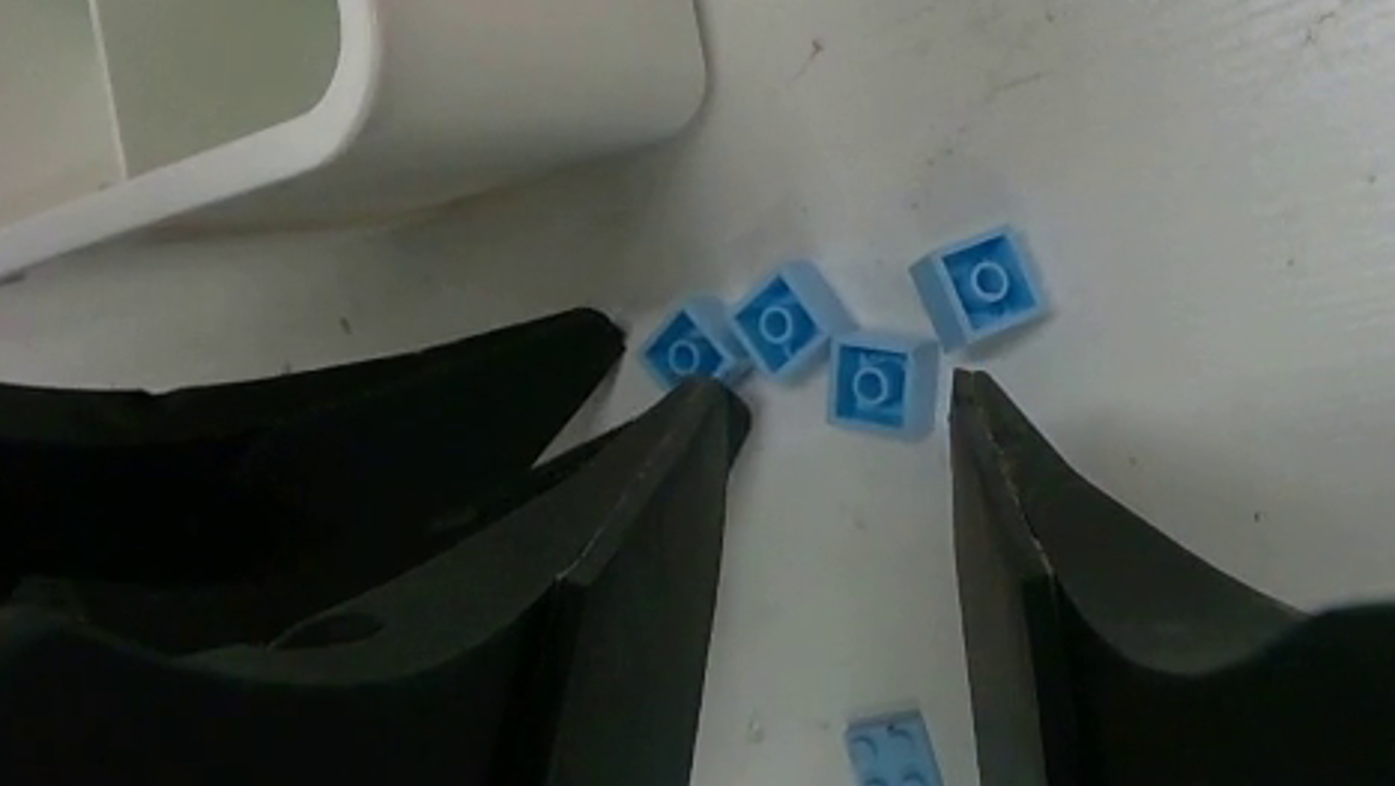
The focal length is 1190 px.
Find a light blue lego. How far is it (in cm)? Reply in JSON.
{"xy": [888, 748], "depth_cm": 21.2}
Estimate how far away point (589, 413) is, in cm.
24.1
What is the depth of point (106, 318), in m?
0.31
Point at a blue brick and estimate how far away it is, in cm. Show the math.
Location: (981, 285)
Edges: (927, 308), (1036, 266)
Size in pixels = sqrt((1036 - 927)**2 + (308 - 266)**2) = 117 px
Physical size ~ 1.9 cm
Distance from the camera = focal length * physical size / size in pixels = 1190 * 1.9 / 117 = 19.3 cm
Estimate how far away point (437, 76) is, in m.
0.15
